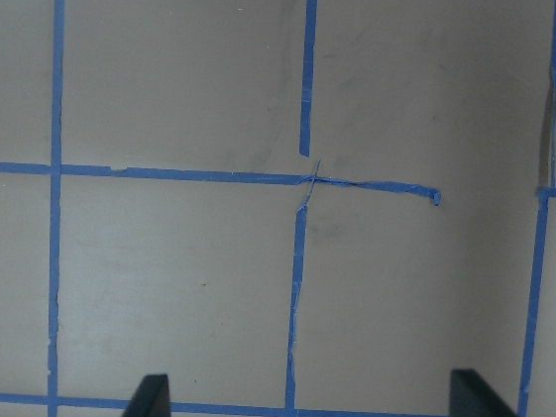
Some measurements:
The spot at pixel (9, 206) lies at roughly 0.452 m from the camera.
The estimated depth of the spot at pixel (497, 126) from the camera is 0.447 m.
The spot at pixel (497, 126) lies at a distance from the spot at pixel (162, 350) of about 0.397 m.
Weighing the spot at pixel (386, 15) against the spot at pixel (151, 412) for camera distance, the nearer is the spot at pixel (151, 412).
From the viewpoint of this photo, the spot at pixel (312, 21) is 0.440 m away.
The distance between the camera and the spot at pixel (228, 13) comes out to 0.440 m.
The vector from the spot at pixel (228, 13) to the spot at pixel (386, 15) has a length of 0.149 m.
